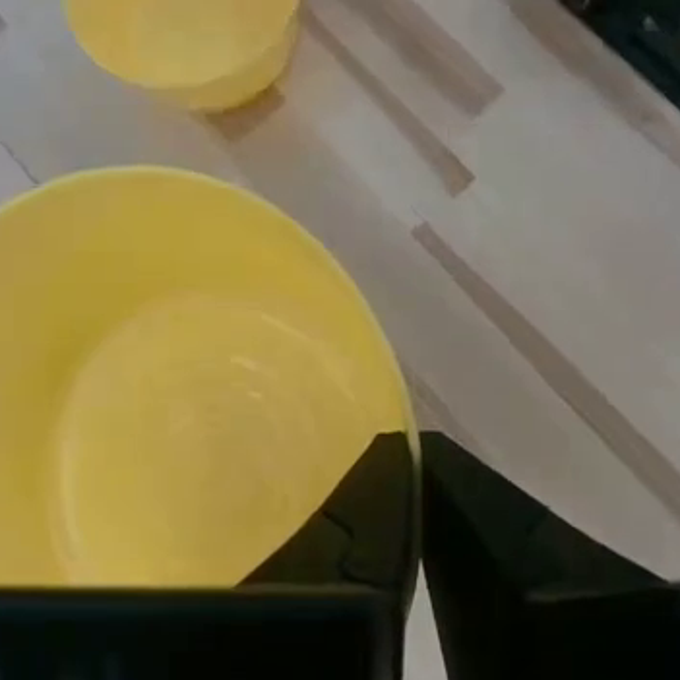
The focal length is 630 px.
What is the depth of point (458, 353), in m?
0.30
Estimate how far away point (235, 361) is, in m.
0.16
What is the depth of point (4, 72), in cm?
35.4
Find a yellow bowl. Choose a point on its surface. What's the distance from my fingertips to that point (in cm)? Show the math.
Where the fingertips would meet: at (416, 464), depth ≈ 11.0 cm
Yellow bowl: at (202, 49), depth ≈ 33.9 cm
Ahead = object depth - fingertip depth = 33.9 - 11.0 = 22.9 cm
Right of the fingertips ≈ -9.5 cm
Down from the fingertips ≈ -18.5 cm
Distance = sqrt(ahead^2 + right^2 + down^2) = sqrt(22.9^2 + (-9.5)^2 + (-18.5)^2) = 30.9 cm
